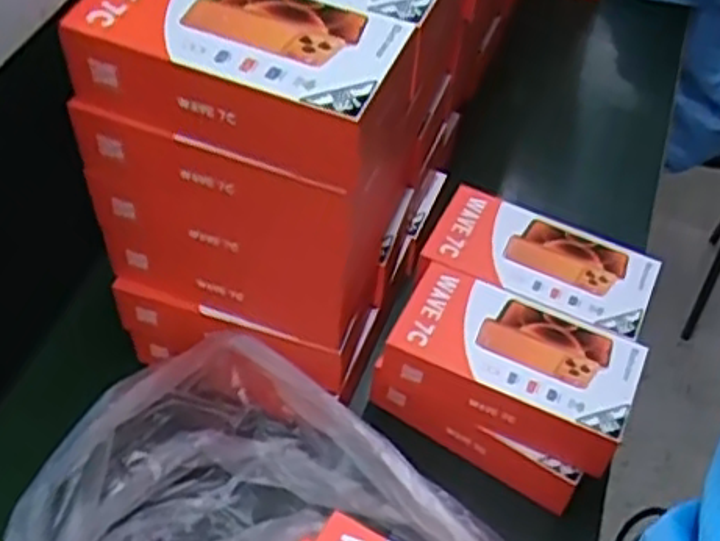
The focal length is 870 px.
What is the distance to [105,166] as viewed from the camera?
1.891 feet

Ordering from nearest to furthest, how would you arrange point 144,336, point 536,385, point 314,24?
point 314,24 < point 536,385 < point 144,336

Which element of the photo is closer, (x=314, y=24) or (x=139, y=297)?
(x=314, y=24)

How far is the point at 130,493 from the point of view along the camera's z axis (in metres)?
0.584

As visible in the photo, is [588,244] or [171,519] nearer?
[171,519]

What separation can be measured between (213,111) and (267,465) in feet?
0.994

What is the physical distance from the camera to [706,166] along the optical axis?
1411 millimetres

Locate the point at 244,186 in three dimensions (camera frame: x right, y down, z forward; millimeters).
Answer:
(-71, -51, 538)

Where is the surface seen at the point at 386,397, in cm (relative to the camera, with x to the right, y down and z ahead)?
(2.2, 10.6, 72.1)

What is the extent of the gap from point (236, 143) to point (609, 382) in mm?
324

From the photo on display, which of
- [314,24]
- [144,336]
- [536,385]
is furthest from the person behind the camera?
[144,336]

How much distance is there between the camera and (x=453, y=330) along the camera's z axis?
26.05 inches

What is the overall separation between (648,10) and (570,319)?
0.709 m

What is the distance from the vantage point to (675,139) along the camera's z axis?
4.857 feet

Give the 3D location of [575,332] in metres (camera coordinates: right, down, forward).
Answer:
(0.166, 0.048, 0.664)

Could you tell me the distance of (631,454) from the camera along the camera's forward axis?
1.574 m

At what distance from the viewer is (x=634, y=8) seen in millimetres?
1217

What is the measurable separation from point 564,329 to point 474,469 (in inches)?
5.79

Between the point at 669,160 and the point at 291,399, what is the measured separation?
3.550ft

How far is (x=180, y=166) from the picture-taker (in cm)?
54.7

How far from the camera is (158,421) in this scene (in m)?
0.606

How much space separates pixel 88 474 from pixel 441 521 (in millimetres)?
234

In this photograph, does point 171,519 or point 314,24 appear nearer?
point 314,24
